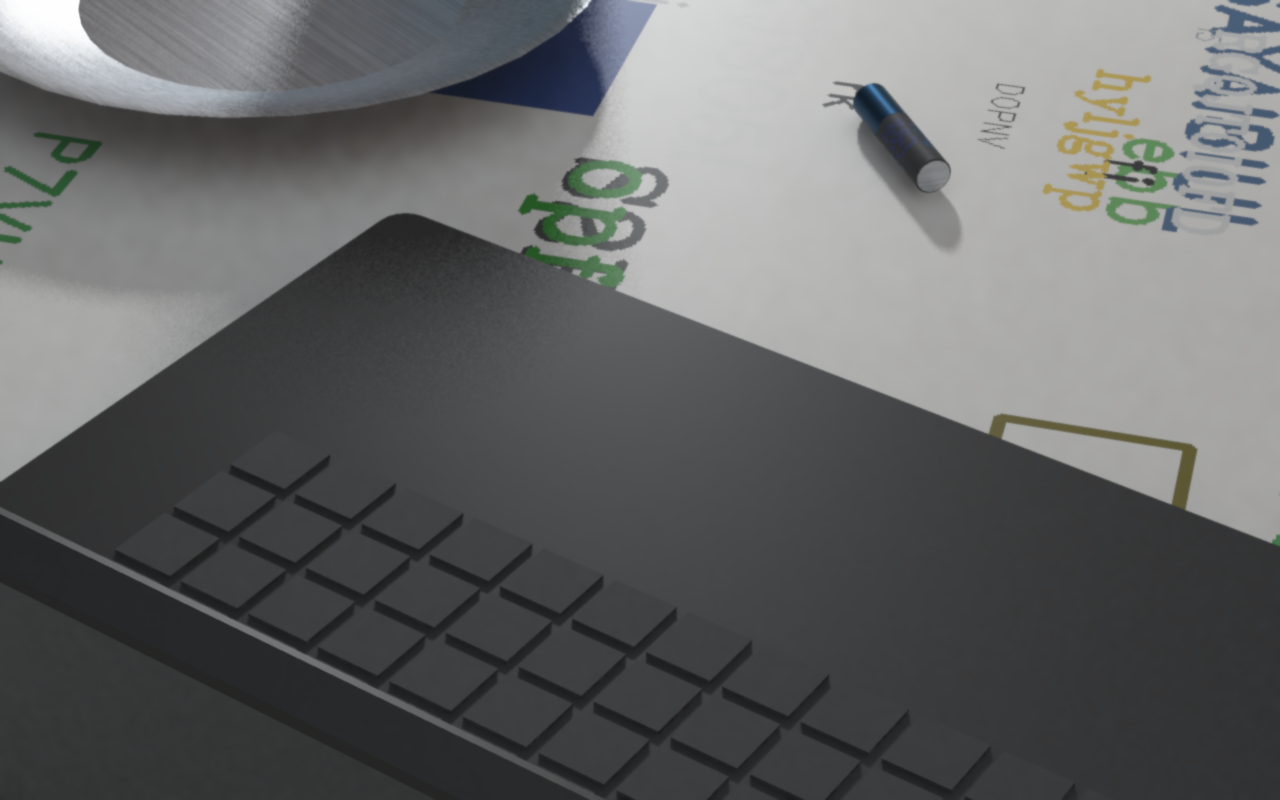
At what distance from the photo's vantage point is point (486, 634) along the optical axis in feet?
2.027

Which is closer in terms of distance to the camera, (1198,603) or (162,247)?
(1198,603)

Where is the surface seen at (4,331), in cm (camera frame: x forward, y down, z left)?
(73.2, -1.7, 15.8)

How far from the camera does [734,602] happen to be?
2.063ft

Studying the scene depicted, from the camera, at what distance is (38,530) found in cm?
33.9

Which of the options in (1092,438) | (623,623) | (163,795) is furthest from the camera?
(1092,438)

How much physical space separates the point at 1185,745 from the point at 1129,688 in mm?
20

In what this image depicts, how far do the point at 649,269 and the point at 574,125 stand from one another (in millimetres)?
76

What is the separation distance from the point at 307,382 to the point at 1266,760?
0.793 feet

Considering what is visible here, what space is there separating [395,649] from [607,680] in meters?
0.045

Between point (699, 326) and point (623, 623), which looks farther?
point (699, 326)

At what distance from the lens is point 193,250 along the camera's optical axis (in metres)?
0.763

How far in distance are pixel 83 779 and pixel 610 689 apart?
201 mm

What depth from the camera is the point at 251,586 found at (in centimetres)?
63.0

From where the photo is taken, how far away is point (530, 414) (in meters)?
0.684

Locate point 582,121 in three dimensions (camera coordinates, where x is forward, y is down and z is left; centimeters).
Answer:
(82.0, -7.8, 1.6)

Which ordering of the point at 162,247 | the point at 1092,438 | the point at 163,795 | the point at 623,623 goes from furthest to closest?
1. the point at 162,247
2. the point at 1092,438
3. the point at 623,623
4. the point at 163,795

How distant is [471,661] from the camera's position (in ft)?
2.003

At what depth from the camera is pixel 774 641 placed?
61.8 centimetres

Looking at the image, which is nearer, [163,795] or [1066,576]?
[163,795]

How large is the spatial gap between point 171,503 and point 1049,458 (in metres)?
0.199

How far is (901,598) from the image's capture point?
0.630 metres

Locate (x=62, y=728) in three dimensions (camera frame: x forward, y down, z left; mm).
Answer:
(392, 44, 77)
